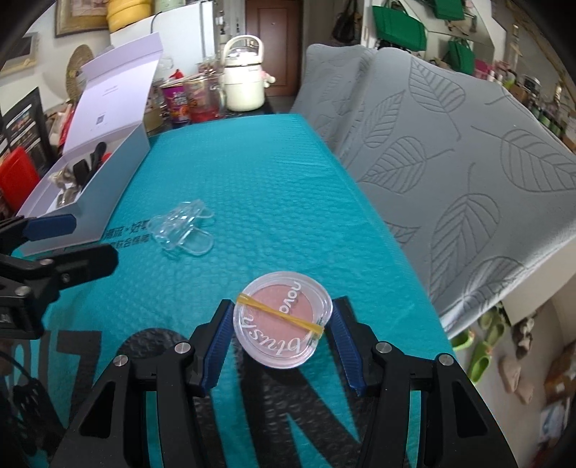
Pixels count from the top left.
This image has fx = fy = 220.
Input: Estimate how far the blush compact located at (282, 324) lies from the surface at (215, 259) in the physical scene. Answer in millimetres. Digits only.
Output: 91
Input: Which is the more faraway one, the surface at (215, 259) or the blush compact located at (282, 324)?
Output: surface at (215, 259)
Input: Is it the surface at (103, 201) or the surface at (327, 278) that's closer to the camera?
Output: surface at (327, 278)
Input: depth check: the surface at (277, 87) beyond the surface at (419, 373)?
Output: Yes.
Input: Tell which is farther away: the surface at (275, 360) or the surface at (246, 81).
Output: surface at (246, 81)
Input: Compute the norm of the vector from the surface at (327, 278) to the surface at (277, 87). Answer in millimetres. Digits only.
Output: 4003
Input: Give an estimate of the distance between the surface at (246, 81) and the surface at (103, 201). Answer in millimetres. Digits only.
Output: 380
